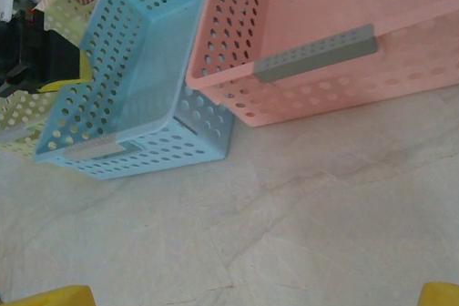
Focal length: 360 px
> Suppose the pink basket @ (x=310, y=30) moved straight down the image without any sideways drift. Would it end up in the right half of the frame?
Yes.
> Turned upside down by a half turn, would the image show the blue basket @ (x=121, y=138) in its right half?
Yes.
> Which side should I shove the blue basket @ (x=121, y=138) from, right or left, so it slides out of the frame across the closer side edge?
Right.
